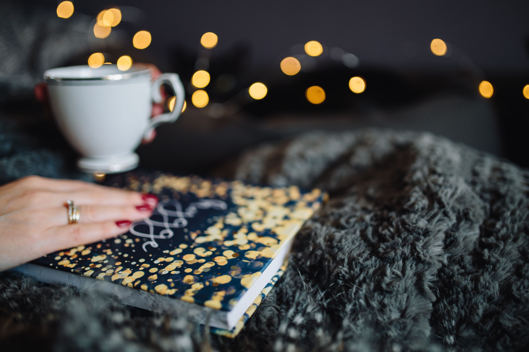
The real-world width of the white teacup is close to 10.5 cm.
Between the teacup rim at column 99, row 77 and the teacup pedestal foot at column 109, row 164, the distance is 7.8 cm.
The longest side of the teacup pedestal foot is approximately 5.5 cm.
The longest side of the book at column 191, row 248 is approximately 21.4 cm.
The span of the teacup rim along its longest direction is 8.7 cm.
